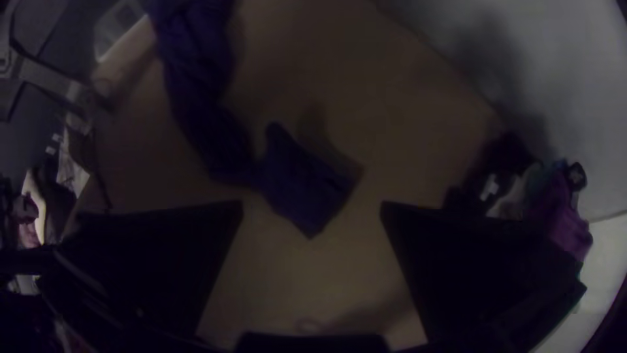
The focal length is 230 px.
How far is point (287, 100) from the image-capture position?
0.383 m

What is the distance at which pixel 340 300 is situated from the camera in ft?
0.956

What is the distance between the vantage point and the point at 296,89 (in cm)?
39.0

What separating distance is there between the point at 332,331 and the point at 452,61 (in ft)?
2.308

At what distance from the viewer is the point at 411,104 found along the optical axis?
1.266ft

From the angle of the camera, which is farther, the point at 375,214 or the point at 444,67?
the point at 444,67

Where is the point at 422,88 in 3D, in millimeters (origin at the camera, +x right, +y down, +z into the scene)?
(215, -121, 397)

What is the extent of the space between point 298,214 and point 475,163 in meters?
0.345

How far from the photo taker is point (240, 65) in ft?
1.329

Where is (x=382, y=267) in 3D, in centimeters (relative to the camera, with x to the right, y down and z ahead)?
(10.7, 18.5, 30.7)

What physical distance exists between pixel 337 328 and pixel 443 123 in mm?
411

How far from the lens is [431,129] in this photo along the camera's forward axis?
37.3cm

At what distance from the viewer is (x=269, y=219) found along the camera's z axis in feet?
1.074

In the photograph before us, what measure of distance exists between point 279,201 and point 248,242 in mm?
87

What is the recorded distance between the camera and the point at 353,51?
16.41 inches

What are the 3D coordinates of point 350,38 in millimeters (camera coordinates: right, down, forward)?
(76, -233, 428)

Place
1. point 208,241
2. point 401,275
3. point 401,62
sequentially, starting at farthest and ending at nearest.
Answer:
point 401,62
point 401,275
point 208,241

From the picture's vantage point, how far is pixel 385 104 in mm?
384

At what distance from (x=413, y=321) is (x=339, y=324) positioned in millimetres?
133

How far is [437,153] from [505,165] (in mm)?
133

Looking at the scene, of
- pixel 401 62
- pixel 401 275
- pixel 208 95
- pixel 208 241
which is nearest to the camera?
pixel 208 241

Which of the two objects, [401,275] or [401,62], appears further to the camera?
[401,62]
